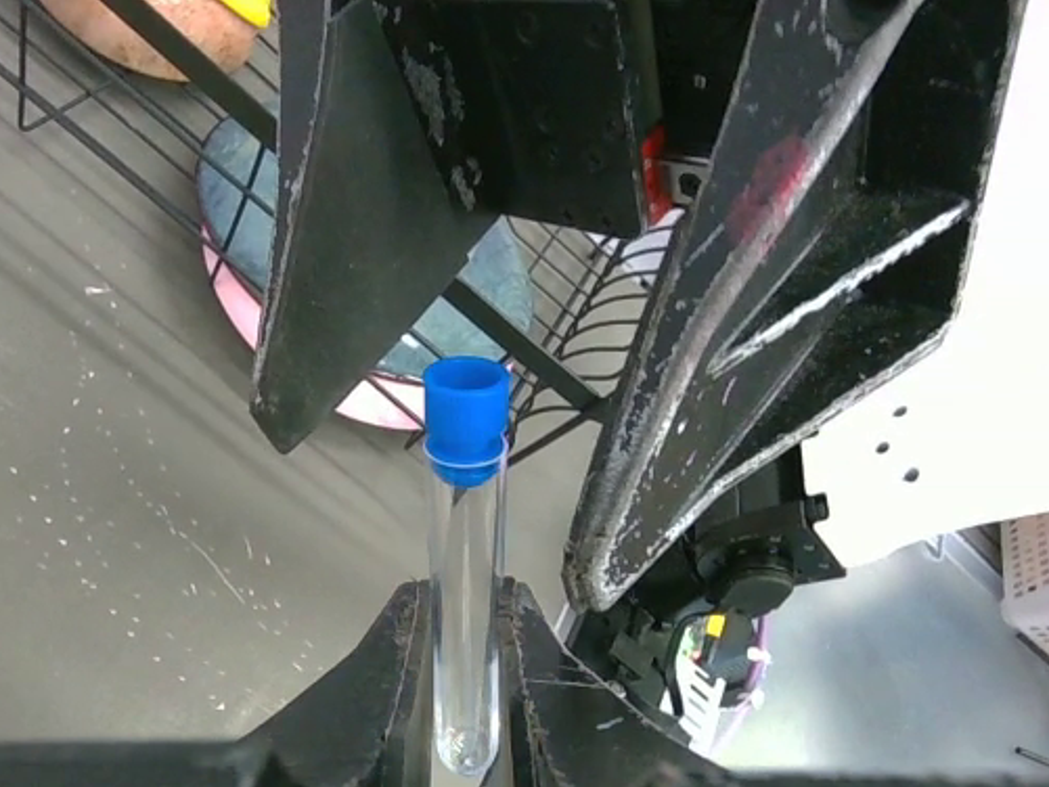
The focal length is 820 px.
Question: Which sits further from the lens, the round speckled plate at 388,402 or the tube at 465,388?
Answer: the round speckled plate

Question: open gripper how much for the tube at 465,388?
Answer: 1.1 cm

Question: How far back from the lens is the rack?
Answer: 60.6 cm

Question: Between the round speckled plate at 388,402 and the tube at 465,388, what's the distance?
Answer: 31.8 cm

